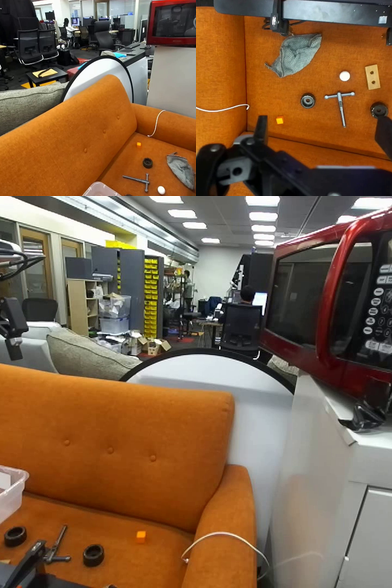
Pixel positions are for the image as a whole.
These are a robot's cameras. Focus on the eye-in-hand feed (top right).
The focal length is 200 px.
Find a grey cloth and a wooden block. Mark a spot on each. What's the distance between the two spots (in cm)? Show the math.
Grey cloth: at (298, 54), depth ≈ 74.9 cm
Wooden block: at (372, 77), depth ≈ 72.9 cm
Gap across the image ≈ 28.4 cm
Depth gap = 74.9 - 72.9 = 2.0 cm
Total distance = √(gap across the image² + depth gap²) = √(28.4² + 2.0²) = 28.5 cm
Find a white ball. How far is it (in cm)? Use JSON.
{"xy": [344, 76], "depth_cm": 73.7}
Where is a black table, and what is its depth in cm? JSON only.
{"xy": [329, 13], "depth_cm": 42.3}
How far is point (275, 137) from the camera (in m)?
0.932
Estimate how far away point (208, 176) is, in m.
0.087
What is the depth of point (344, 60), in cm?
74.1
